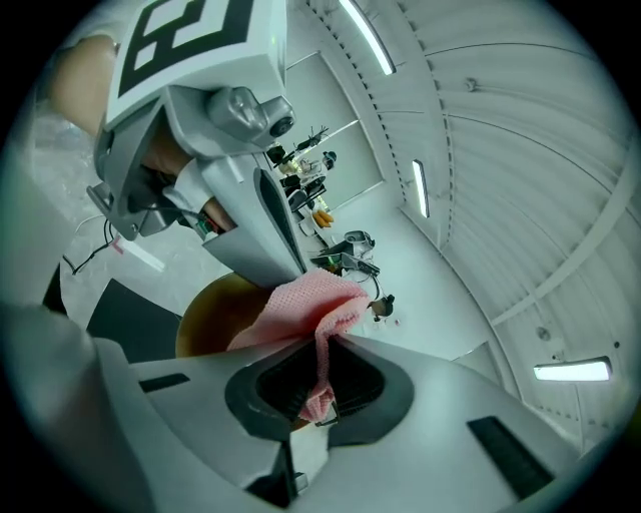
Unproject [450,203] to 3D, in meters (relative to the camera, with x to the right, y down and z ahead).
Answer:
(2.141, -0.900, 2.046)

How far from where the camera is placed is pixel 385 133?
8.898 ft

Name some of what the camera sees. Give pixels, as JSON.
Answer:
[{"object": "pink cloth", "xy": [300, 306]}]

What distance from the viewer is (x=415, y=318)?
2.601 m

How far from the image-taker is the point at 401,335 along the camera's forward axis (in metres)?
2.562

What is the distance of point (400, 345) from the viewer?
97.23 inches

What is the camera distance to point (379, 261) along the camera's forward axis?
145.27 inches

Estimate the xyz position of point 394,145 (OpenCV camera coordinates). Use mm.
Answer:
(1555, -2463, 2729)

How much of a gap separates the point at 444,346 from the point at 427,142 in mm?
3388

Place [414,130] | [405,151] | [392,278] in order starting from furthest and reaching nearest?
[392,278]
[405,151]
[414,130]

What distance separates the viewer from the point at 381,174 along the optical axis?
3586mm

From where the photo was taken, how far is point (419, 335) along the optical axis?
94.34 inches

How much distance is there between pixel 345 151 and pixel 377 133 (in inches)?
33.22

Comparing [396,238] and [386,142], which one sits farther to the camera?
[396,238]

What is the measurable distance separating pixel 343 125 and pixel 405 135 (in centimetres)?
137.0

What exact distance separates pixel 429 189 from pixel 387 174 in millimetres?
1372

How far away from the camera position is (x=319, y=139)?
235.9 cm

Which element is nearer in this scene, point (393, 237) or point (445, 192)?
point (445, 192)
